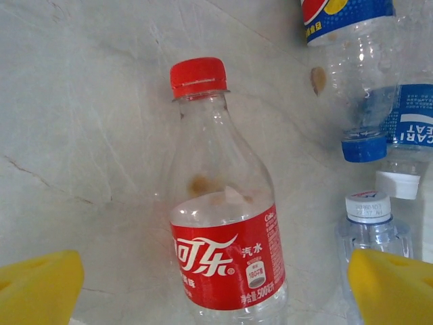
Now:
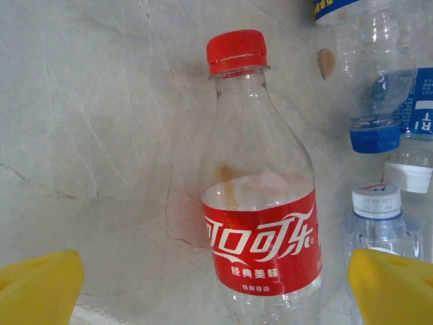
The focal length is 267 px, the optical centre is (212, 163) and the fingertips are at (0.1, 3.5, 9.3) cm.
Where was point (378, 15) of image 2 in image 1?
[363, 37]
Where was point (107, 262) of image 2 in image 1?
[119, 262]
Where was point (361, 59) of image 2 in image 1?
[348, 78]
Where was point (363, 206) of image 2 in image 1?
[355, 212]
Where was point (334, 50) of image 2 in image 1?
[325, 68]
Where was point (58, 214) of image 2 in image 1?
[77, 217]
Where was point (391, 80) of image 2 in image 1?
[377, 95]
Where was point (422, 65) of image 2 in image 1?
[404, 82]
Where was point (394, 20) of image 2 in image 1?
[375, 44]
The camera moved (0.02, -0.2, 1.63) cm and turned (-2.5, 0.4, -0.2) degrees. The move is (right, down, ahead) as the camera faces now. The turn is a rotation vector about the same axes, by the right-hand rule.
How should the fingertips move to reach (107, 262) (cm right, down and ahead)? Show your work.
In image 1: (119, 262)
Lens distortion: small
Corrected for the turn = (119, 262) rotated by (2.5, -0.4, 0.2) degrees = (118, 249)
Parallax in y = 249 - 262 = -13 px
Pixels from centre = 249 - 163 = 86 px
Depth = (focal length * move down - pixels from centre * move ahead) / parallax = (267 * (-0.2) - 86 * 1.63) / (-13) = (-53.4 - 140.18) / (-13) = -193.58 / (-13) = 14.9 cm
Right of the camera = (x - centre x) * depth / focal length = (107 - 212) * 14.9 / 267 = -5.9 cm
Down from the camera = (y - centre y) * depth / focal length = (262 - 163) * 14.9 / 267 = 5.5 cm
Offset = (right, down, depth) - fingertips = (-5.9, 5.5, 14.9) - (0.1, 3.5, 9.3) = (-6.0, 2.0, 5.6) cm
Would closing now pinch that exact spot? no
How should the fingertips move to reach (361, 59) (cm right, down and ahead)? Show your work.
In image 1: (348, 78)
Lens distortion: small
Corrected for the turn = (348, 78) rotated by (2.5, -0.4, 0.2) degrees = (348, 66)
Parallax in x = 348 - 361 = -13 px
Pixels from centre = 348 - 212 = 136 px
Depth = (focal length * move right - pixels from centre * move ahead) / parallax = (267 * 0.02 - 136 * 1.63) / (-13) = (5.34 - 221.68) / (-13) = -216.34 / (-13) = 16.6 cm
Right of the camera ~ 9.4 cm
Down from the camera ~ -6.6 cm
Offset = (right, down, depth) - fingertips = (9.4, -6.6, 16.6) - (0.1, 3.5, 9.3) = (9.3, -10.1, 7.3) cm
Would closing now pinch that exact spot? no
